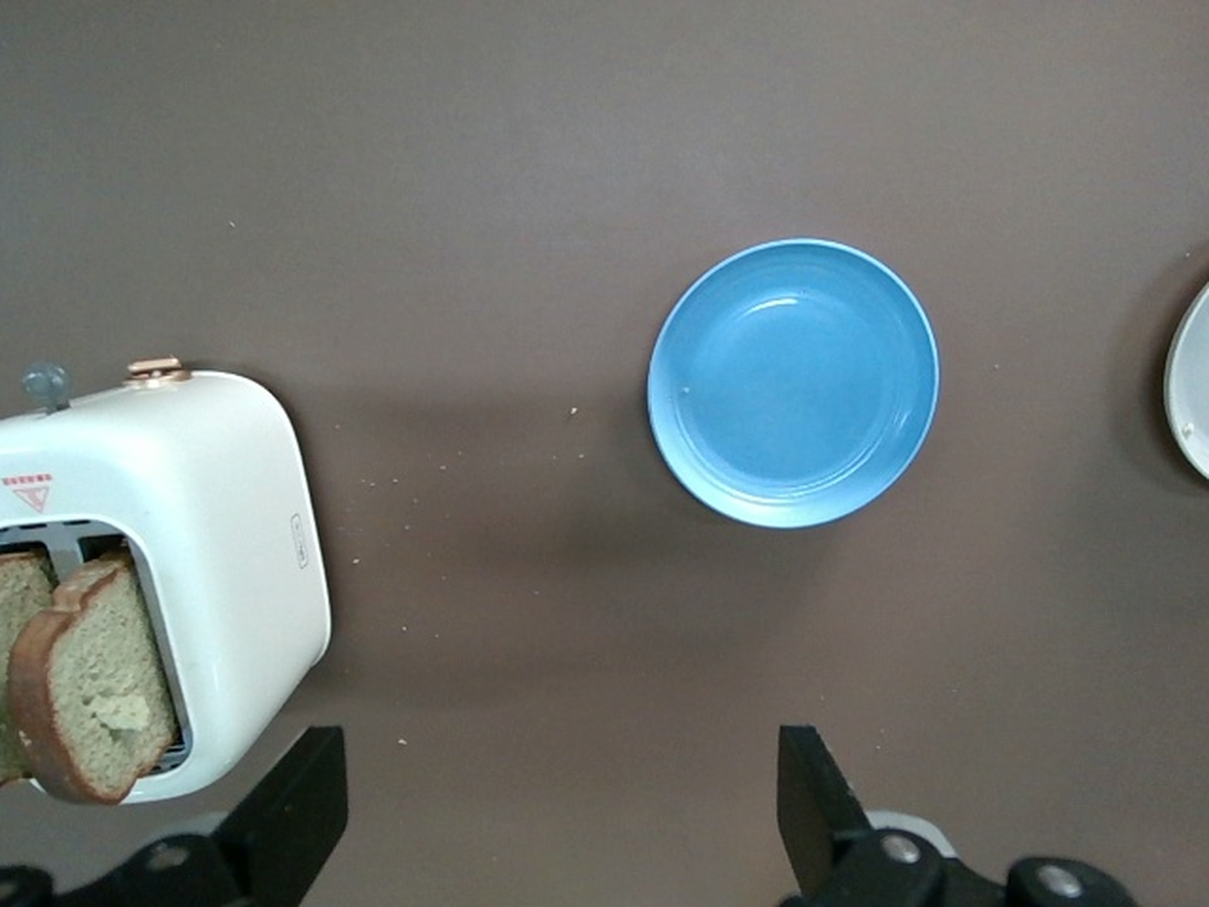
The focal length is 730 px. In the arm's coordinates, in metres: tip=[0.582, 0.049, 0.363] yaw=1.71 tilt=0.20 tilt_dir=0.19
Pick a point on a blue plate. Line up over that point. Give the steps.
Blue plate: at (796, 382)
Spot straight below the gripper: (589, 401)
Error right in the picture ≈ 0.144 m
Error up in the picture ≈ 0.012 m
Picture right, in the arm's axes = (cos(yaw), sin(yaw)) = (cos(1.71), sin(1.71)) = (-0.139, 0.990)
Picture up, in the arm's axes = (-sin(yaw), cos(yaw)) = (-0.990, -0.139)
Move = error right * picture right + error up * picture up = 0.144 * (-0.139, 0.990) + 0.012 * (-0.990, -0.139) = (-0.032, 0.141) m
Target = tip + move = (0.582, 0.049) + (-0.032, 0.141) = (0.550, 0.190) m
Distance to move = sqrt((-0.032)^2 + 0.141^2) = 0.145 m
Already lined up (within 0.02 m)? 0.145 >= 0.02, so no
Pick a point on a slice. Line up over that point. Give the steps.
Slice: at (89, 700)
Spot straight below the gripper: (589, 401)
Error right in the picture ≈ -0.234 m
Error up in the picture ≈ -0.094 m
Picture right, in the arm's axes = (cos(yaw), sin(yaw)) = (cos(1.71), sin(1.71)) = (-0.139, 0.990)
Picture up, in the arm's axes = (-sin(yaw), cos(yaw)) = (-0.990, -0.139)
Move = error right * picture right + error up * picture up = -0.234 * (-0.139, 0.990) + (-0.094) * (-0.990, -0.139) = (0.126, -0.219) m
Target = tip + move = (0.582, 0.049) + (0.126, -0.219) = (0.708, -0.170) m
Distance to move = sqrt(0.126^2 + (-0.219)^2) = 0.253 m
Already lined up (within 0.02 m)? 0.253 >= 0.02, so no
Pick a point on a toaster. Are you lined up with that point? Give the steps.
Toaster: at (174, 463)
Spot straight below the gripper: (589, 401)
Error right in the picture ≈ -0.212 m
Error up in the picture ≈ 0.002 m
Picture right, in the arm's axes = (cos(yaw), sin(yaw)) = (cos(1.71), sin(1.71)) = (-0.139, 0.990)
Picture up, in the arm's axes = (-sin(yaw), cos(yaw)) = (-0.990, -0.139)
Move = error right * picture right + error up * picture up = -0.212 * (-0.139, 0.990) + 0.002 * (-0.990, -0.139) = (0.027, -0.210) m
Target = tip + move = (0.582, 0.049) + (0.027, -0.210) = (0.609, -0.161) m
Distance to move = sqrt(0.027^2 + (-0.210)^2) = 0.212 m
Lined up (within 0.02 m)? 0.212 >= 0.02, so no
